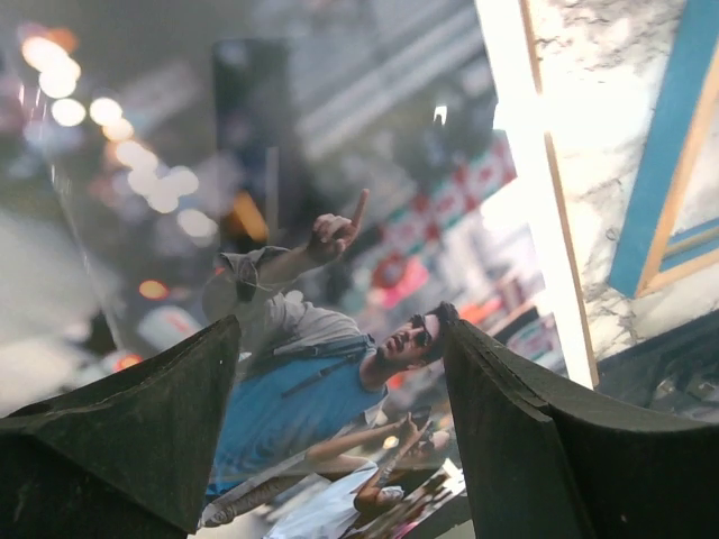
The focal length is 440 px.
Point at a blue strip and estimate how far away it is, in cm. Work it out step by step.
Pixel: (694, 44)
Endpoints: (647, 140), (681, 150)
Size in pixels = √((681 − 647)² + (150 − 140)²) = 35 px
Physical size ≈ 1.7 cm
Depth = focal length × physical size / size in pixels = 440 × 1.7 / 35 = 21.4 cm
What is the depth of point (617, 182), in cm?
24.3
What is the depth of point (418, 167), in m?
0.179
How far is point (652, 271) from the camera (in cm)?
26.8
